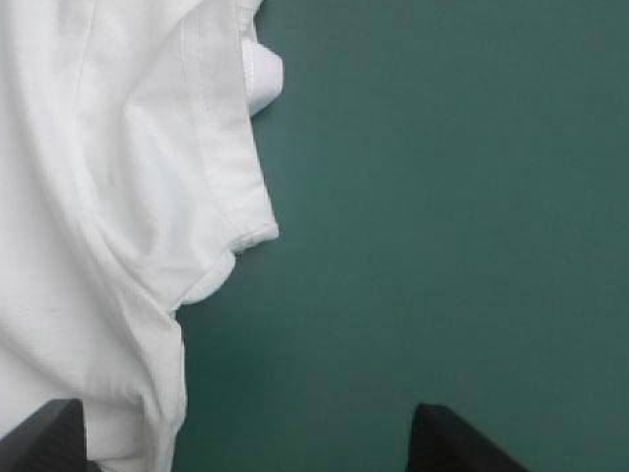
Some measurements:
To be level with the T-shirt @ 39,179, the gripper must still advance 0.152 m.
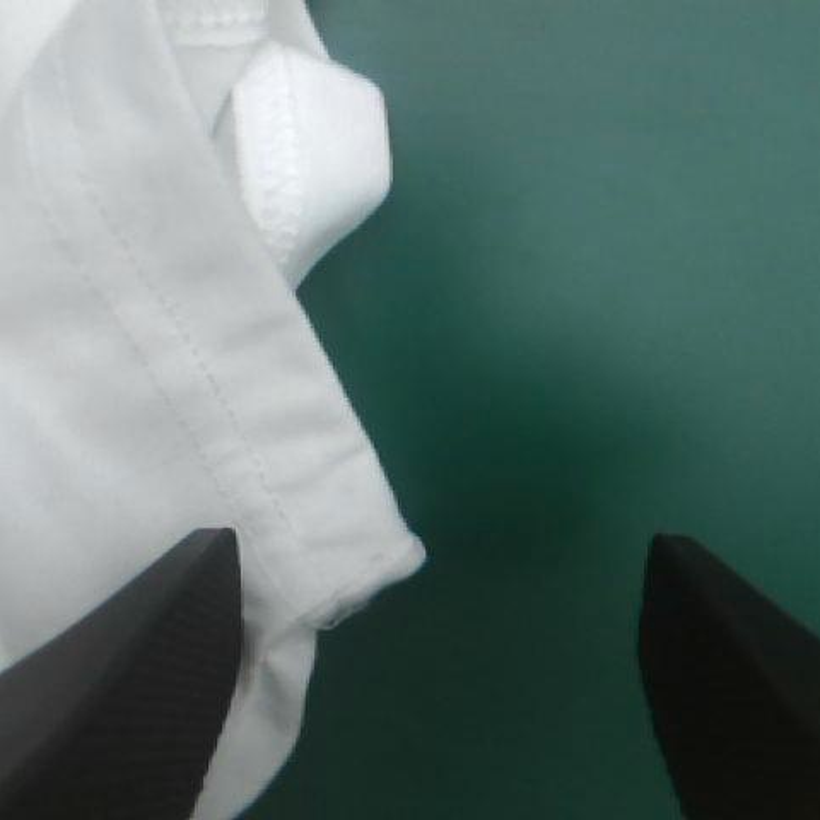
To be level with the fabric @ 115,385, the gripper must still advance 0.005 m.
